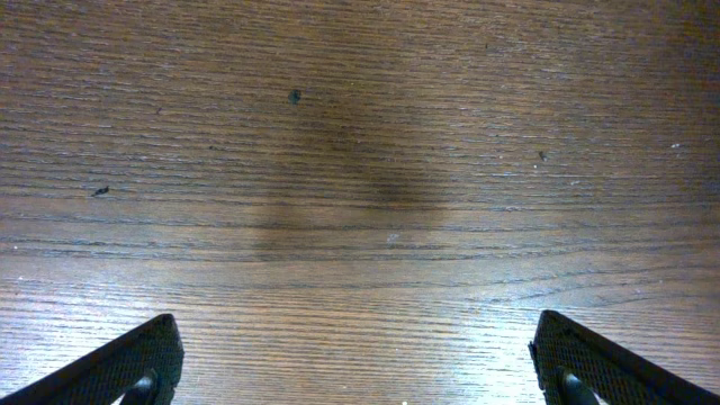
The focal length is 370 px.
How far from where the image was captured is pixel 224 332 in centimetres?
12.9

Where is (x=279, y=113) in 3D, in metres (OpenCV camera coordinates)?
(-0.026, -0.028, 0.114)

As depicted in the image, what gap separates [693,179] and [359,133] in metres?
0.117

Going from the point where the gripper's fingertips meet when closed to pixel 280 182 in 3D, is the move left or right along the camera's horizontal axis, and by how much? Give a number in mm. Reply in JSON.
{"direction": "left", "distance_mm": 25}

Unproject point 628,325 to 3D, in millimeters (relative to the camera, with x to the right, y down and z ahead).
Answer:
(101, 46, 137)

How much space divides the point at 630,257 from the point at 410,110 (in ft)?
0.316

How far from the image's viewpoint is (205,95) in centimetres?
11.1

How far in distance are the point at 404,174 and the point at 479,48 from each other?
0.045 meters

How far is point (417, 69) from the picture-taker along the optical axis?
0.371 feet

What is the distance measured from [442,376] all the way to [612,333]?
0.067 metres

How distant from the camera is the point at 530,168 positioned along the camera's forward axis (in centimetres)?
12.2

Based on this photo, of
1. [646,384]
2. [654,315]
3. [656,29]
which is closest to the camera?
[646,384]

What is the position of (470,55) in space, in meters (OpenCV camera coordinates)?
(0.034, -0.046, 0.113)

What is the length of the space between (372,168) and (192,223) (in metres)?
0.062

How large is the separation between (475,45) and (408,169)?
0.141 ft

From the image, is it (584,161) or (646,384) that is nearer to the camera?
(646,384)

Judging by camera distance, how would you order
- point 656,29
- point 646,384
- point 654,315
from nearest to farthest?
point 646,384
point 656,29
point 654,315

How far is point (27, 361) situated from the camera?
0.127 m

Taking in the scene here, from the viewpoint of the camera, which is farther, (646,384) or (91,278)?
(91,278)

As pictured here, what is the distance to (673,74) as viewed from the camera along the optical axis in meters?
0.117

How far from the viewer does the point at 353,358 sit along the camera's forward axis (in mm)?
134

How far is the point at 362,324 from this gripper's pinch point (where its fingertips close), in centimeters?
3.7

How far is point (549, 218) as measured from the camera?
12.6 centimetres

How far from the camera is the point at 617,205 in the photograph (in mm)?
126

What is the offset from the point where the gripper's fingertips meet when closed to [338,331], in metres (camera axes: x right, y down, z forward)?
(-0.008, 0.012, 0.036)

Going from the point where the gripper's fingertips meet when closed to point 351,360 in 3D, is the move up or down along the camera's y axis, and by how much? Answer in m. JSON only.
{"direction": "down", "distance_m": 0.024}
